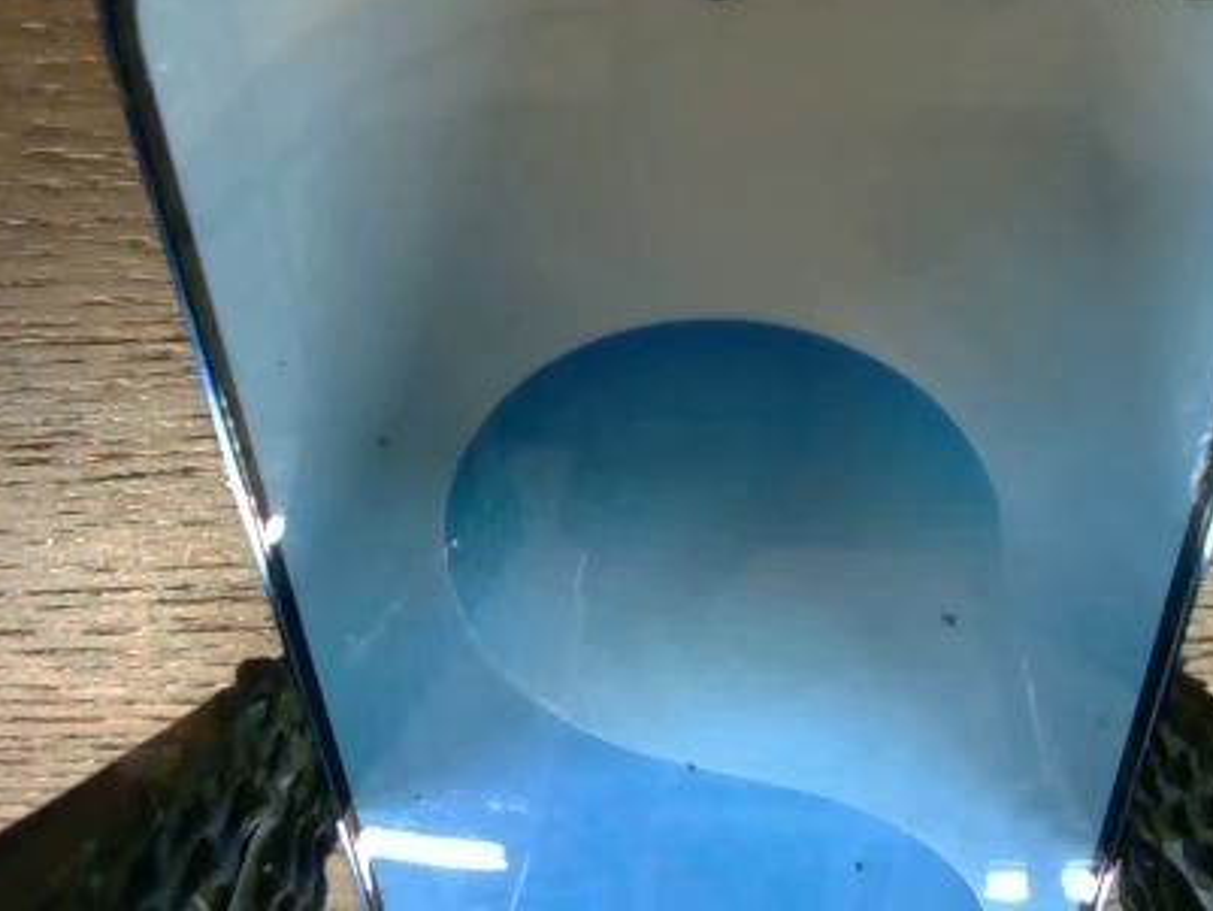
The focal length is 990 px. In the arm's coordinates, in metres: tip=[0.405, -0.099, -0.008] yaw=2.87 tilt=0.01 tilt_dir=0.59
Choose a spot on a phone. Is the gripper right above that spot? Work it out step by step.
Phone: at (730, 195)
Going straight down, the gripper lands at: (739, 715)
Offset right in the image ~ -0.001 m
Offset up in the image ~ 0.056 m
Image right, in the arm's axes = (cos(yaw), sin(yaw)) = (cos(2.87), sin(2.87)) = (-0.963, 0.268)
Image up, in the arm's axes = (-sin(yaw), cos(yaw)) = (-0.268, -0.963)
Move = offset right * image right + offset up * image up = -0.001 * (-0.963, 0.268) + 0.056 * (-0.268, -0.963) = (-0.014, -0.054) m
Goal = tip + move = (0.405, -0.099) + (-0.014, -0.054) = (0.391, -0.153) m
Length of the move = sqrt((-0.014)**2 + (-0.054)**2) = 0.056 m
Lined up (within 0.02 m)? 0.056 >= 0.02, so no
